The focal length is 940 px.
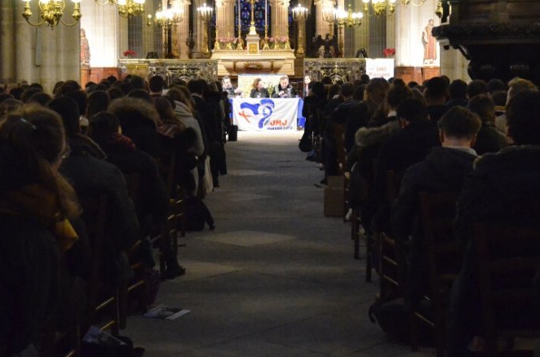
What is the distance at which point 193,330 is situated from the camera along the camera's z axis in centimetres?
623

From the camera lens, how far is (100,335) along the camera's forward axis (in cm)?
504

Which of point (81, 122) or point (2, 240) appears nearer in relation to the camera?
point (2, 240)

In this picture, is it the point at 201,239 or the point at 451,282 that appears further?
the point at 201,239

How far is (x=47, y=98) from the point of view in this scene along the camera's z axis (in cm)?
711

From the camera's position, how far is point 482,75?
45.9ft

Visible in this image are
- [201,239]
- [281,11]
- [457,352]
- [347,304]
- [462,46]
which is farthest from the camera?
[281,11]

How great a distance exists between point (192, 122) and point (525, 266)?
615cm

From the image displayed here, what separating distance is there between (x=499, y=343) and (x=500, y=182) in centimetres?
140

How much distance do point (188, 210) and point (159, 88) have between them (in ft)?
7.08

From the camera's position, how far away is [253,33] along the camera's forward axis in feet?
124

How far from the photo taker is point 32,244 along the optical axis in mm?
3292

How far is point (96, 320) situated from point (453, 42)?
28.7 feet

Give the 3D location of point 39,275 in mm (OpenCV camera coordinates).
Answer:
(-792, 334, 3294)

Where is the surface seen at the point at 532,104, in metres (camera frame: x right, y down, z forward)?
(1.16, -0.33, 4.12)

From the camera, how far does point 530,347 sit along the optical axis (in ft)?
17.0

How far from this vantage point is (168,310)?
6728 millimetres

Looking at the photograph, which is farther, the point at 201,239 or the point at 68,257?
the point at 201,239

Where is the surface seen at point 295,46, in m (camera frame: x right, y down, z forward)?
(1.43, -7.41, 52.19)

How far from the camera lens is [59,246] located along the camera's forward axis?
3693 millimetres

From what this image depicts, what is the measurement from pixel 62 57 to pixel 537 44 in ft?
32.4

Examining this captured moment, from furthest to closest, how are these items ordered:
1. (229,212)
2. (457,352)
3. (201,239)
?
1. (229,212)
2. (201,239)
3. (457,352)

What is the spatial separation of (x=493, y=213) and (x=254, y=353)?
6.87ft
